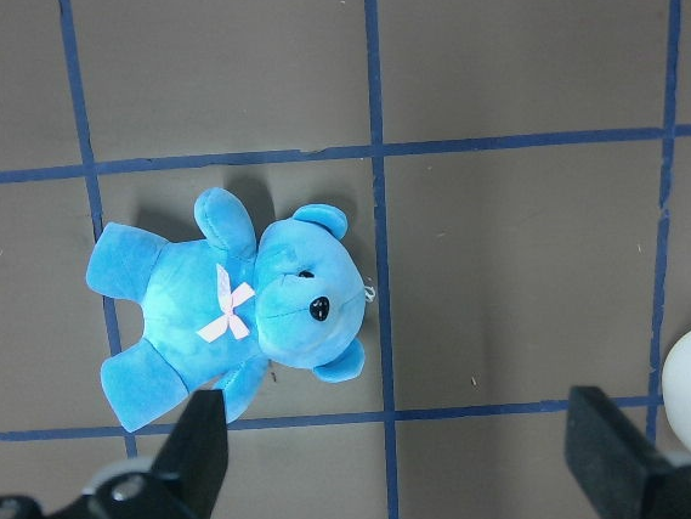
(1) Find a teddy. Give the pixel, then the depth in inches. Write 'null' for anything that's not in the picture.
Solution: (230,308), 16 inches
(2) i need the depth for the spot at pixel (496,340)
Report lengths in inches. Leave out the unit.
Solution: 19
